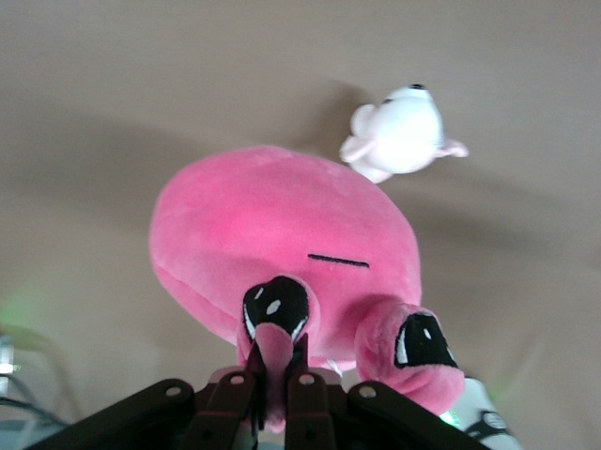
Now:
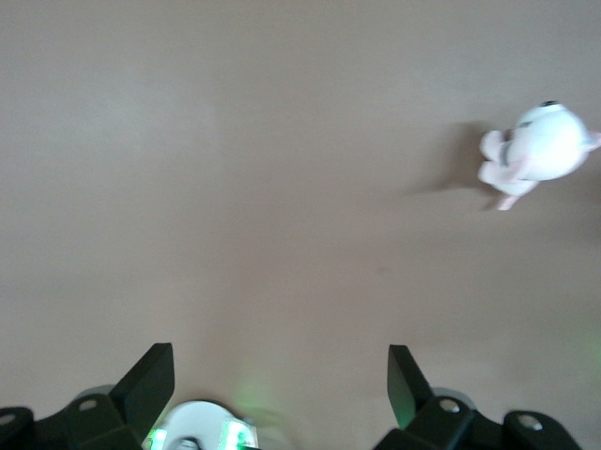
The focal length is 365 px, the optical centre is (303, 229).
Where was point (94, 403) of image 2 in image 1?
on the gripper
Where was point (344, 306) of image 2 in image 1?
[151, 241]
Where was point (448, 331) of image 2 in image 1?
hidden
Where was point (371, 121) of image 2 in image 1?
[237, 36]
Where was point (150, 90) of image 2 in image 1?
out of view
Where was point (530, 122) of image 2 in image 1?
[391, 100]
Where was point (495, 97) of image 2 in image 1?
[384, 68]
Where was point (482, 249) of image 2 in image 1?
hidden
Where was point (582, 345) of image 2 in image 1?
hidden
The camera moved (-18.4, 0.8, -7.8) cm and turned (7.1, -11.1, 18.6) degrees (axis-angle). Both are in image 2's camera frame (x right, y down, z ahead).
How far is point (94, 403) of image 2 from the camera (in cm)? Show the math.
Match in image 1: it moves with the camera, so can't triangulate
Estimated depth ≈ 10.6 cm
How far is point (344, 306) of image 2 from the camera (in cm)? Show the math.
Match in image 1: (151, 241)
Lens distortion: small
With the camera's turn undone = (151, 241) rotated by (-7.1, 11.1, -18.6) degrees = (244, 319)
Disparity in x = 244 − 344 = -100 px
Pixels from centre = 244 − 303 = -59 px
Depth = (focal length × move right − pixels from centre × move ahead) / disparity = (365 × (-18.4) − (-59) × (-7.8)) / (-100) = (-6716 − 460.2) / (-100) = -7176.2 / (-100) = 71.8 cm
